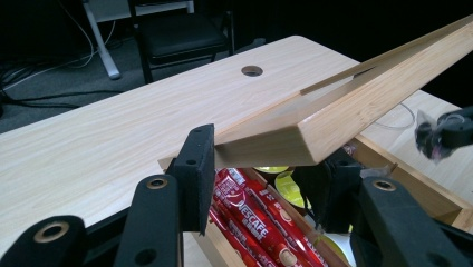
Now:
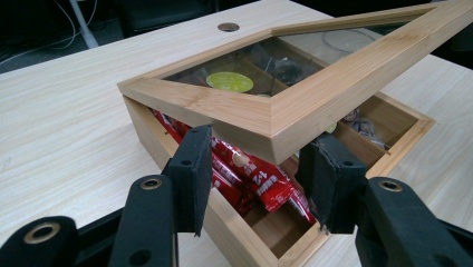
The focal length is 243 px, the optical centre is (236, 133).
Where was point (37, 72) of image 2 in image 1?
[70, 121]
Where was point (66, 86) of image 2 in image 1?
[98, 137]
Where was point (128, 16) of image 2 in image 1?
[148, 42]
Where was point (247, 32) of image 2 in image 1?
[271, 77]
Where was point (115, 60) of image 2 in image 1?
[144, 108]
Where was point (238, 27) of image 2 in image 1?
[261, 70]
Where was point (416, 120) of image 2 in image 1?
[461, 208]
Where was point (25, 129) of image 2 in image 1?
[61, 188]
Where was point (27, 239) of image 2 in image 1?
on the gripper
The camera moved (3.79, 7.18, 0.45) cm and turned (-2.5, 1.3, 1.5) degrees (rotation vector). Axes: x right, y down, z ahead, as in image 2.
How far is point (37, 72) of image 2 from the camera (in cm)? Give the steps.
Match in image 1: (70, 121)
Lens distortion: small
With the camera's turn undone = (70, 121) rotated by (2.5, -1.3, -1.5) degrees = (61, 115)
Shift in y = 115 − 72 = 43 px
Pixels from centre = 115 − 133 = -18 px
Depth = (focal length × move down − pixels from centre × move ahead) / shift = (243 × 7.18 − (-18) × 0.45) / 43 = (1744.74 − (-8.1)) / 43 = 1752.84 / 43 = 40.8 cm
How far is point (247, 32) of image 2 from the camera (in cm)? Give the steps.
Match in image 1: (271, 77)
Lens distortion: small
With the camera's turn undone = (271, 77) rotated by (2.5, -1.3, -1.5) degrees = (264, 65)
Shift in y = 65 − 32 = 33 px
Pixels from centre = 65 − 133 = -68 px
Depth = (focal length × move down − pixels from centre × move ahead) / shift = (243 × 7.18 − (-68) × 0.45) / 33 = (1744.74 − (-30.6)) / 33 = 1775.34 / 33 = 53.8 cm
